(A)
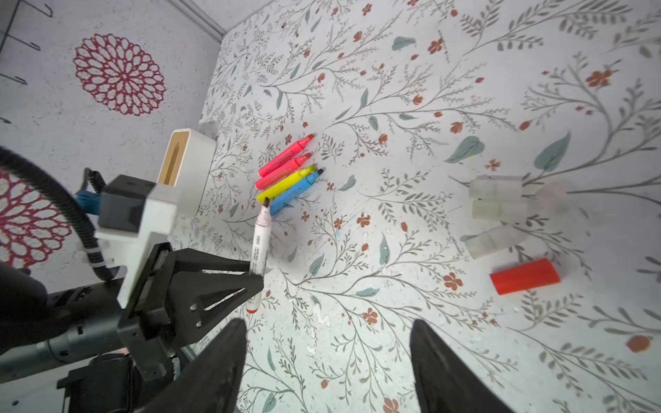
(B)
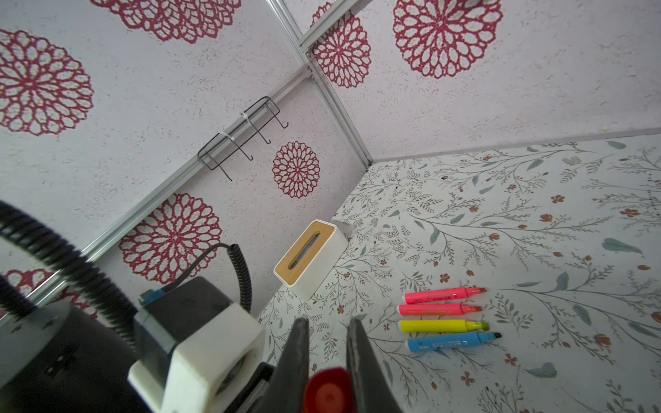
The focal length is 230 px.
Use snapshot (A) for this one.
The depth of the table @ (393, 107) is 277 mm.
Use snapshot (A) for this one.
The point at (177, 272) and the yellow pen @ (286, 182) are 177 mm apart.
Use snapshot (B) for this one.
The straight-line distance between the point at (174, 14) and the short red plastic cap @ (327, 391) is 753 mm.
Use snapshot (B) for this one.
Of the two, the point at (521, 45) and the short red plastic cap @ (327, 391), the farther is the point at (521, 45).
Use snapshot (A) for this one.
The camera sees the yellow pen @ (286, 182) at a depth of 348 mm.
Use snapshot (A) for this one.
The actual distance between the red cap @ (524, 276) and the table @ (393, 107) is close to 201 mm.
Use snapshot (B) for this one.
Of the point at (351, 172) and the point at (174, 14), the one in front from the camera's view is the point at (174, 14).
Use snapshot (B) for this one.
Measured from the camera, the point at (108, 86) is 482 mm away.
